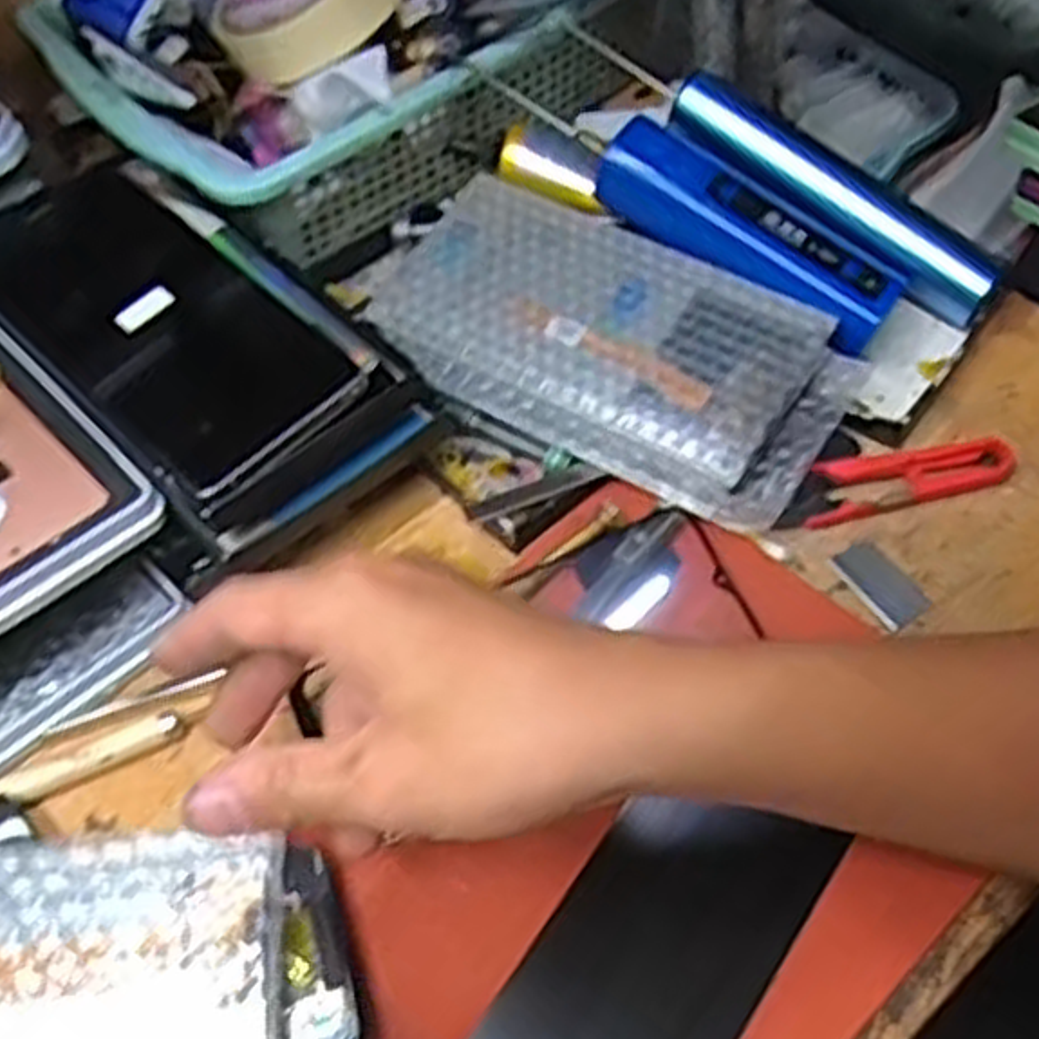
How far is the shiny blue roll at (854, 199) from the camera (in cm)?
52.1
